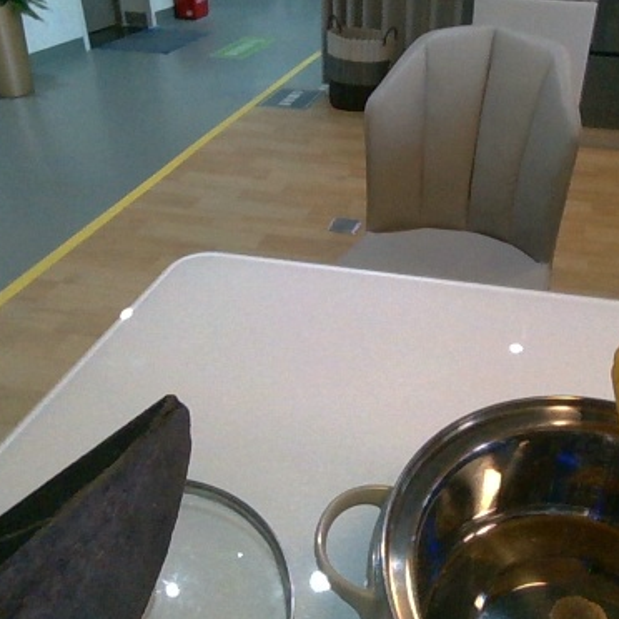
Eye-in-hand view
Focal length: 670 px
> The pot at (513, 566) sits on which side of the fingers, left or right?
right
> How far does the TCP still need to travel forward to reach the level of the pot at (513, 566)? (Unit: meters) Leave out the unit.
0.205
